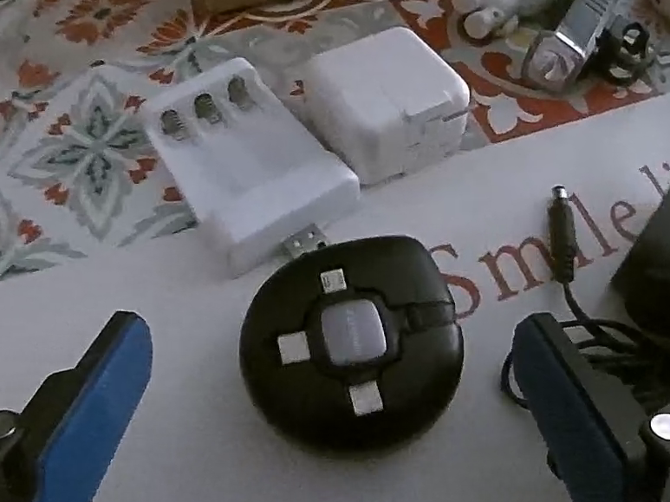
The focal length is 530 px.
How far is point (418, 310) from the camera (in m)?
0.120
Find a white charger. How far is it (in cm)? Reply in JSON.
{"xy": [387, 101], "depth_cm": 16.0}
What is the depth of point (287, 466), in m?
0.121
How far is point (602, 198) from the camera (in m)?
0.167
